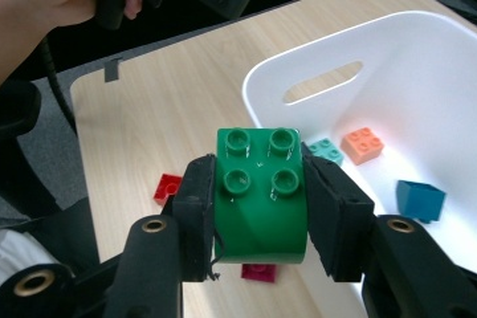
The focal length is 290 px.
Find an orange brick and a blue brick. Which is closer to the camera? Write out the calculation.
Orange brick: at (362, 146), depth ~ 31.2 cm
Blue brick: at (420, 198), depth ~ 27.1 cm
Depths: 27.1 < 31.2
Closer: blue brick
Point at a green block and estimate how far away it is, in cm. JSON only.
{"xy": [260, 202], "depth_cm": 9.3}
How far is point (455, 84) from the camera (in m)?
0.236
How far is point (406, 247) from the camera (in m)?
0.059
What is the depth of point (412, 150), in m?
0.304
